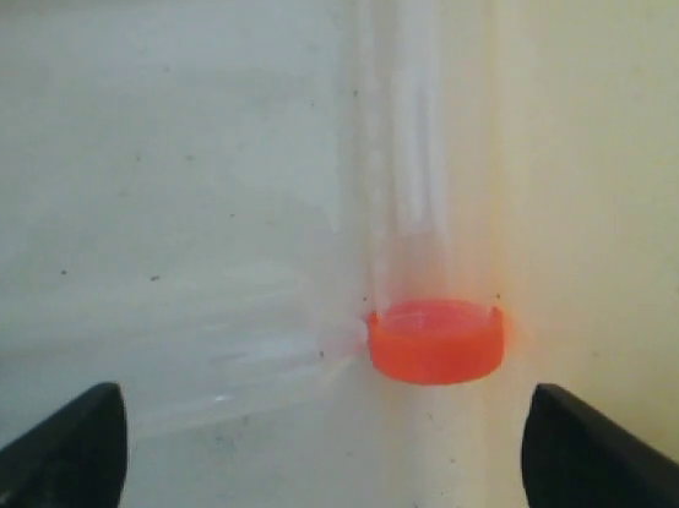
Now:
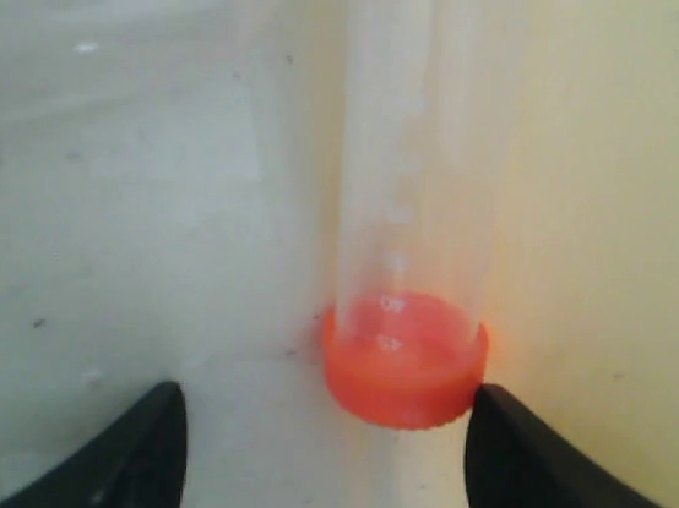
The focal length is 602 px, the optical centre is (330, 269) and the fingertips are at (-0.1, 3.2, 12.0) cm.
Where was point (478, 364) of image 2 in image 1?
[494, 332]
